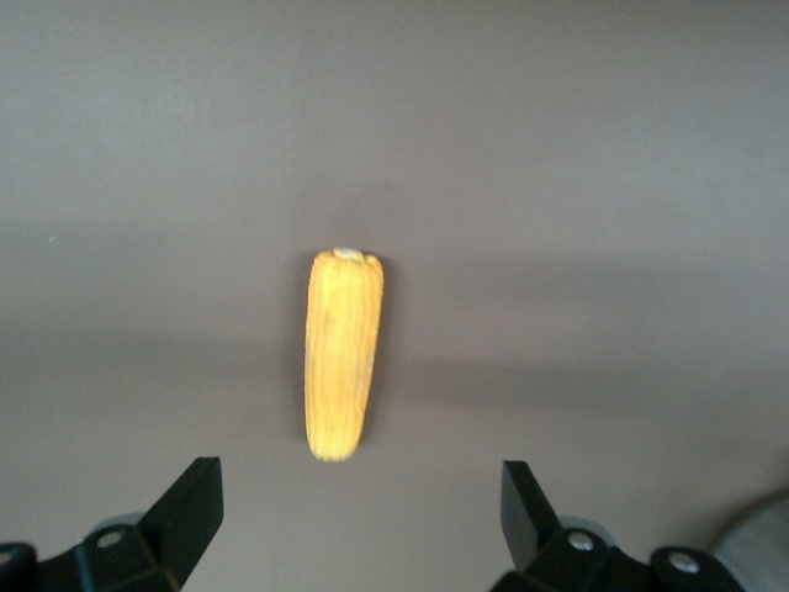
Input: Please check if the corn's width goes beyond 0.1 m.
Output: No
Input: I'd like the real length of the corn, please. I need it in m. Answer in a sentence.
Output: Physically, the corn is about 0.158 m in length.
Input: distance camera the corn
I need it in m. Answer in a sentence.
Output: The camera sees the corn at a depth of 0.316 m.
